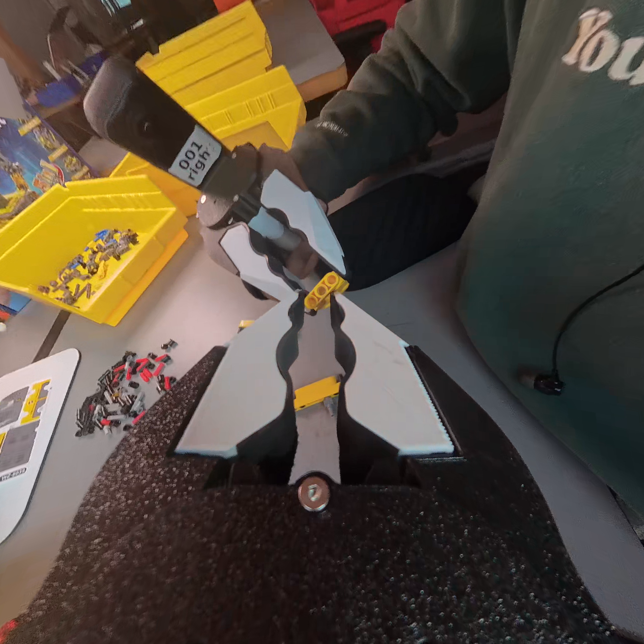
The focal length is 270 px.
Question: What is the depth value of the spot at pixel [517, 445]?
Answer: It's about 7.2 inches away.

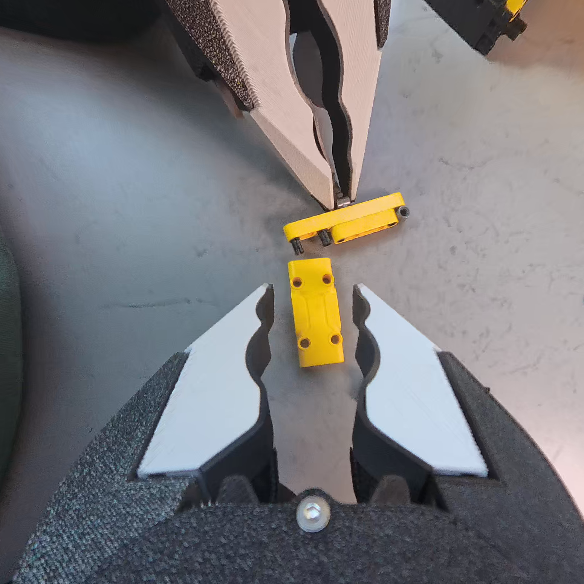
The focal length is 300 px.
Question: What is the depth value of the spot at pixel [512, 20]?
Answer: It's about 7.3 inches away.

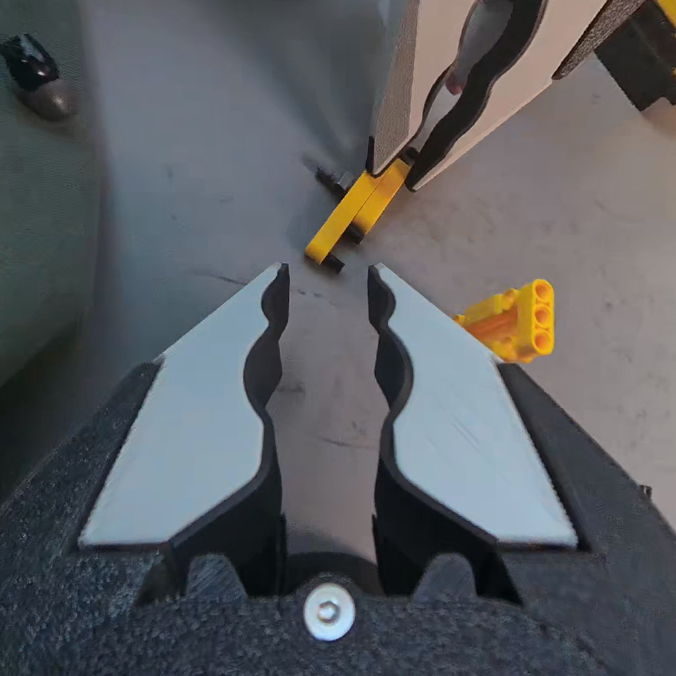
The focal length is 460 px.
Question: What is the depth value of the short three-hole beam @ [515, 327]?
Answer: It's about 5.7 inches away.

